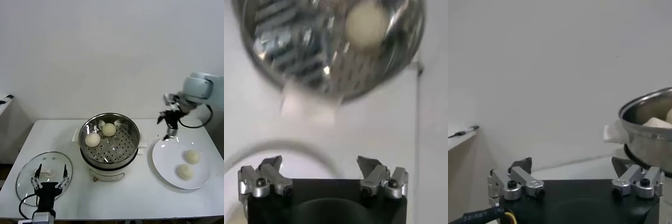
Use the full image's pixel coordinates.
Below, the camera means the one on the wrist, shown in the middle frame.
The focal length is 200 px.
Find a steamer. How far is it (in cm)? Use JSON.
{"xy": [297, 55], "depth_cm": 34.6}
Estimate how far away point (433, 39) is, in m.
0.56
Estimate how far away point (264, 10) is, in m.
0.35
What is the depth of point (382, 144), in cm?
49.8
